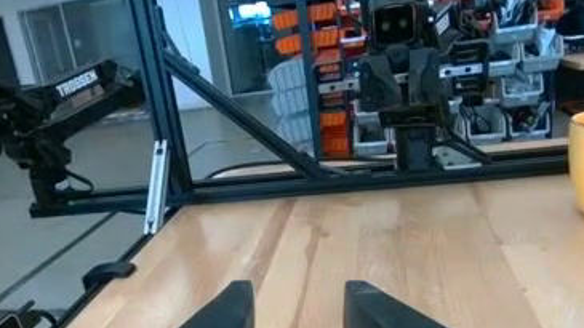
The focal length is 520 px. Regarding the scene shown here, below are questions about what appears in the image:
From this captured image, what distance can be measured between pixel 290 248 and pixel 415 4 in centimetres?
30.5

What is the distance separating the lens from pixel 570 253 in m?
0.50

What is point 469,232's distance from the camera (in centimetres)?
57.6

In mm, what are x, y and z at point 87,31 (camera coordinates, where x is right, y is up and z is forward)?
(-2067, 1326, 5173)

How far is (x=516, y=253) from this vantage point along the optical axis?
51.8 cm

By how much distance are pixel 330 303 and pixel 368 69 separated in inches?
10.29

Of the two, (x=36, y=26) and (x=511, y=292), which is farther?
(x=36, y=26)

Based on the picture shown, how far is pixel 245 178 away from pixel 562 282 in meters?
0.49

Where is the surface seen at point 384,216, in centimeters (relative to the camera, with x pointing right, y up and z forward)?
(11.4, -6.8, 65.6)

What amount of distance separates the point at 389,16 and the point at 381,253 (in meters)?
0.26

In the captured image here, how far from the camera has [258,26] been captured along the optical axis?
5.24 metres

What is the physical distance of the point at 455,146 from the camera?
2.446 feet

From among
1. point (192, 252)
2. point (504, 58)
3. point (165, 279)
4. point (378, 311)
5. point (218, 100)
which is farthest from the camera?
point (504, 58)

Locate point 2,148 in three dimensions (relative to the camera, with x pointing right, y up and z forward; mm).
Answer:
(-451, 25, 771)

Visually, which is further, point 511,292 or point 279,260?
point 279,260

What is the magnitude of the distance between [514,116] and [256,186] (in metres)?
1.80

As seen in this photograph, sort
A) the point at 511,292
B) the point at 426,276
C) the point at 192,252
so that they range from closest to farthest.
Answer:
the point at 511,292 → the point at 426,276 → the point at 192,252

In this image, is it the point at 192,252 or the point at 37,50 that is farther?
the point at 37,50

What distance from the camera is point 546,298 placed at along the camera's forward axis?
43.3cm

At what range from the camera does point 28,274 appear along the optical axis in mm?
2842

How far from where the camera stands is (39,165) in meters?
0.83

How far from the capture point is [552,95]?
2255 millimetres

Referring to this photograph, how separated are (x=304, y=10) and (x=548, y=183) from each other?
2.12 meters
